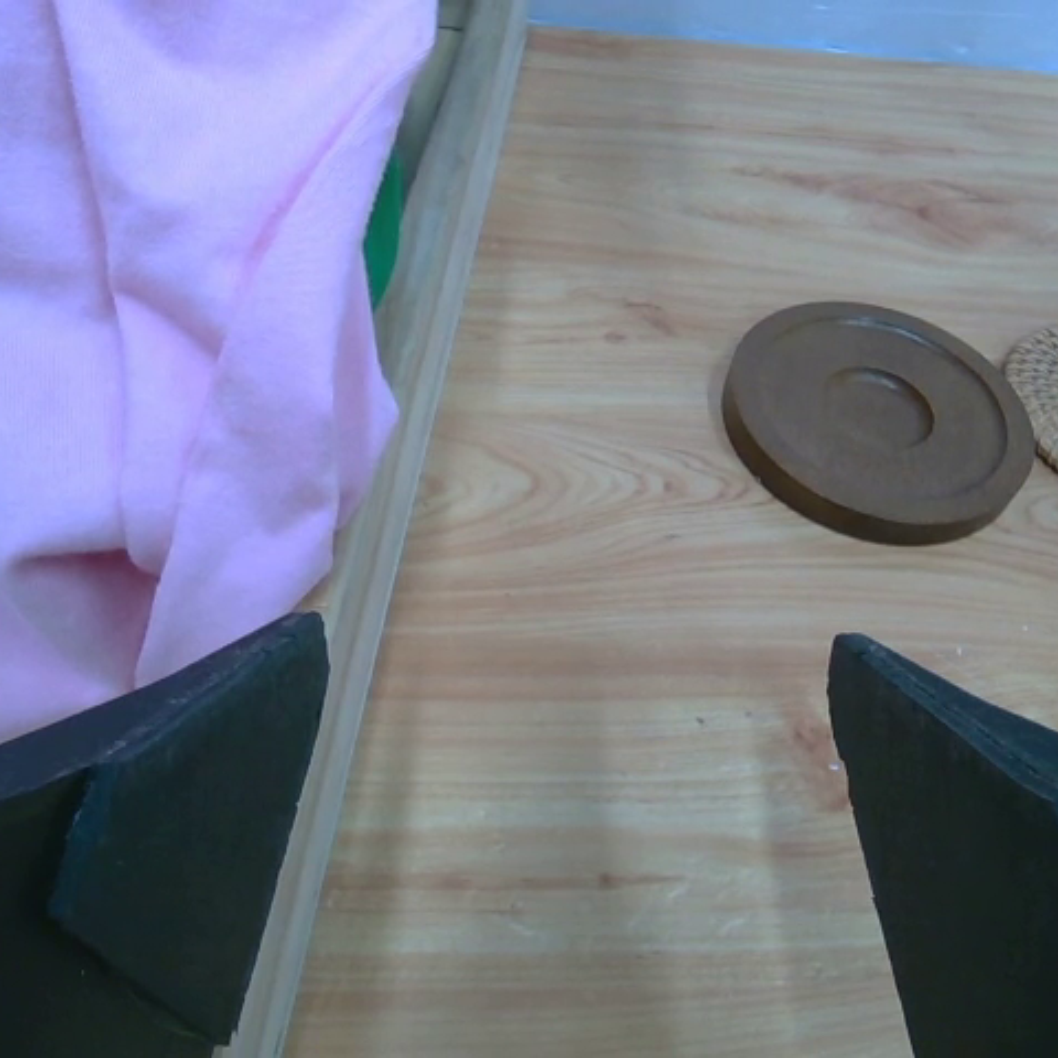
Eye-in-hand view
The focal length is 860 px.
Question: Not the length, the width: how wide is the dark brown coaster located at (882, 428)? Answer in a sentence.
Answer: The true width of the dark brown coaster located at (882, 428) is 10.6 centimetres.

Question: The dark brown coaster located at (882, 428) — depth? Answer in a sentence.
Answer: The dark brown coaster located at (882, 428) appears at a camera distance of 30.3 centimetres.

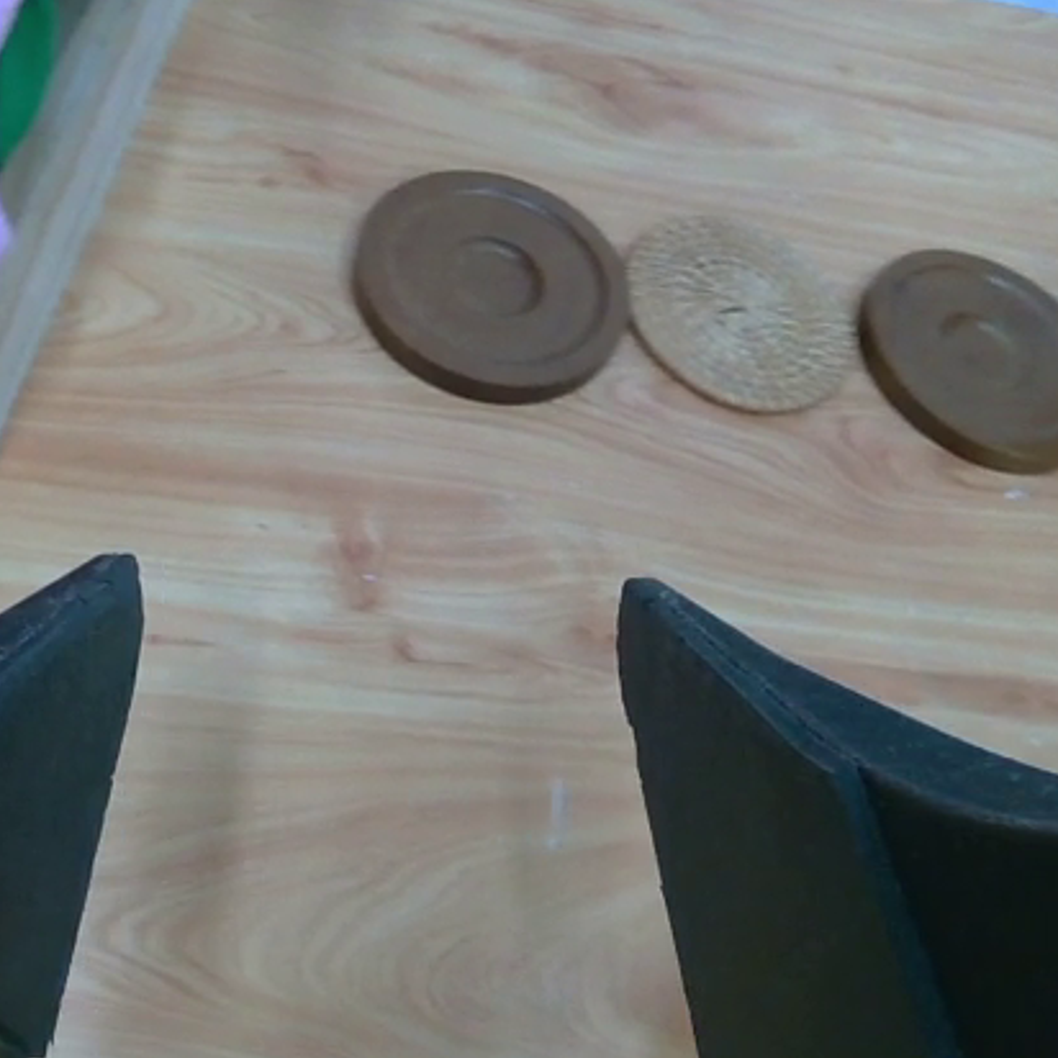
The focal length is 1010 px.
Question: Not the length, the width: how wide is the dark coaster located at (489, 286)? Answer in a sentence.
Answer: The true width of the dark coaster located at (489, 286) is 10.7 centimetres.

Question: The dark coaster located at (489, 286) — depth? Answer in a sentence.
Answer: The dark coaster located at (489, 286) appears at a camera distance of 39.1 centimetres.

